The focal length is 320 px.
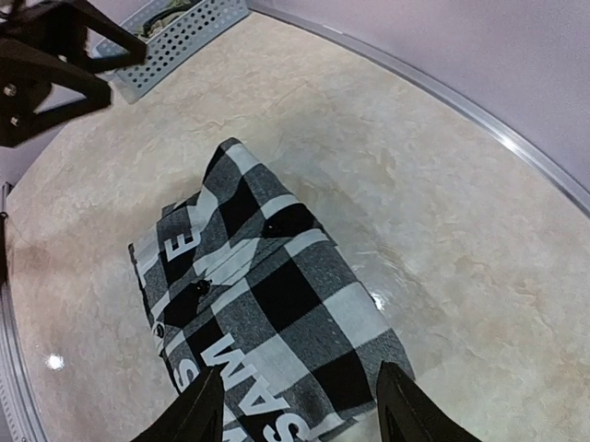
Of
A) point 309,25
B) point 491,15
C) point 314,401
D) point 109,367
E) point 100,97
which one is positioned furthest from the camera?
point 309,25

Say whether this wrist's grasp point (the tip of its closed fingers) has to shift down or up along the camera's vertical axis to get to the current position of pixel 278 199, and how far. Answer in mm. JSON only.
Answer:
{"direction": "up", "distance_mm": 68}

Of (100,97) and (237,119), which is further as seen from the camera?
(237,119)

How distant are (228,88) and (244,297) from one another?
0.34 meters

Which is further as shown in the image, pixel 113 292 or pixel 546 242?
pixel 113 292

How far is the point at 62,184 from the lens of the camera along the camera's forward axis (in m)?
0.47

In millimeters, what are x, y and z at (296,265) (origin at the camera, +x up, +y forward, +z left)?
(-32, 218, 0)

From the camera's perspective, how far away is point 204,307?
232 millimetres

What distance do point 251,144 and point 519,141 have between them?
32.3 cm

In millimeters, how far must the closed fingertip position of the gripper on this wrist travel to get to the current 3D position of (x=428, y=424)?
47

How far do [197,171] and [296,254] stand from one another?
0.22 meters

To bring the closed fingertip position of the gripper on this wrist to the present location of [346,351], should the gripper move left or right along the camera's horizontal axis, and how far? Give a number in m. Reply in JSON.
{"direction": "right", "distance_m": 0.032}

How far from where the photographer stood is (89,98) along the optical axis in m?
0.14

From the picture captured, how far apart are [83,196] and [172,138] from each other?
0.19 m

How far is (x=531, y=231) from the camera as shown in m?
0.25

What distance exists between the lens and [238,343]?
0.22 metres

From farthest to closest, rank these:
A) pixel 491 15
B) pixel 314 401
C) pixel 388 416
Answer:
pixel 491 15 → pixel 314 401 → pixel 388 416

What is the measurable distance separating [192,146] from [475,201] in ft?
1.15

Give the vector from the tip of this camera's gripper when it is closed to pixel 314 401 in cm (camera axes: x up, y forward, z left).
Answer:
(-7.6, 10.5, -1.2)

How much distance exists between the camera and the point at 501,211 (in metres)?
0.27

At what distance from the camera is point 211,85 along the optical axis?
44.9 centimetres

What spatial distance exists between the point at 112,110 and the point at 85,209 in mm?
218

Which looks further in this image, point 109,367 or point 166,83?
point 166,83

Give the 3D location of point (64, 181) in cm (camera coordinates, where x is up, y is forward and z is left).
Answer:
(7.0, 46.8, 42.8)

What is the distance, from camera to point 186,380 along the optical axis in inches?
8.81

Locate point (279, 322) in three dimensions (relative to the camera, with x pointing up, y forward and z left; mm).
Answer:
(-71, 210, 12)

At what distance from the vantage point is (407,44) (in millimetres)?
354
